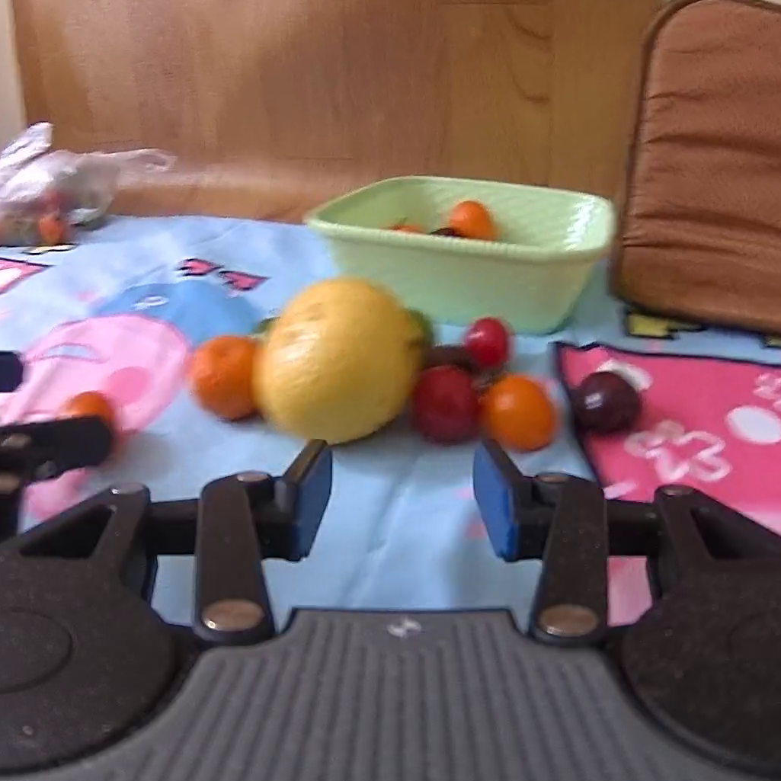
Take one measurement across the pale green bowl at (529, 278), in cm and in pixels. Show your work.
True size ≈ 15.2 cm
Edge pixels: (314, 230), (592, 268)
Apparent size = √((592 - 314)² + (268 - 230)²) = 281 px
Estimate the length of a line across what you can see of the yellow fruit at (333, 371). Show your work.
True size ≈ 6.4 cm
Edge pixels: (301, 437), (376, 285)
Apparent size = √((376 - 301)² + (437 - 285)²) = 169 px
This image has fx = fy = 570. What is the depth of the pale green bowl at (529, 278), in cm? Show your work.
Depth = focal length · true size / apparent size = 570 · 15.2 / 281 = 30.8 cm
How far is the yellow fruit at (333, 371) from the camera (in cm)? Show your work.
Depth = focal length · true size / apparent size = 570 · 6.4 / 169 = 21.6 cm
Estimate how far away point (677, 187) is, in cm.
41.7
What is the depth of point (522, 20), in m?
0.41
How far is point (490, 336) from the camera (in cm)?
26.5
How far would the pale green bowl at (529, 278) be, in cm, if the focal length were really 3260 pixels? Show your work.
Depth = focal length · true size / apparent size = 3260 · 15.2 / 281 = 176.3 cm
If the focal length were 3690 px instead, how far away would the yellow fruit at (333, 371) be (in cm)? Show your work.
Depth = focal length · true size / apparent size = 3690 · 6.4 / 169 = 139.7 cm
